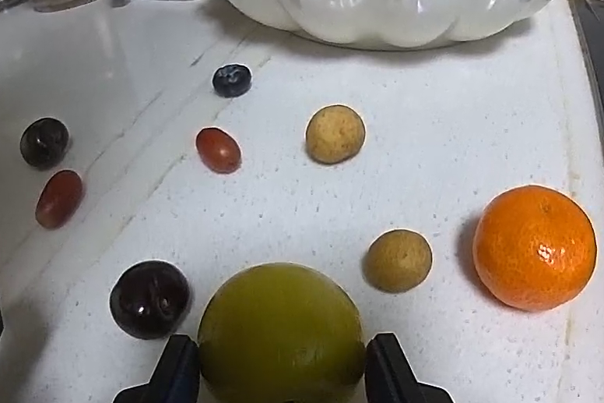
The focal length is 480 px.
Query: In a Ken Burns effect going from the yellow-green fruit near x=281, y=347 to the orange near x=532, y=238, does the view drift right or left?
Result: Right.
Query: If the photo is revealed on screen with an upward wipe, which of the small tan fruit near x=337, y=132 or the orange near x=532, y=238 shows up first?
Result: The orange.
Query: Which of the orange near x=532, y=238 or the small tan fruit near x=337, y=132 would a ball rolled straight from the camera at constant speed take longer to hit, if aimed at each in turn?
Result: The small tan fruit.
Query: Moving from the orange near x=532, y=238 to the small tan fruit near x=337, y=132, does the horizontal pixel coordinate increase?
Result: No.
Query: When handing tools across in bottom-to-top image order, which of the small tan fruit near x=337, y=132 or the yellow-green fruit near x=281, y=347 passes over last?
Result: The small tan fruit.
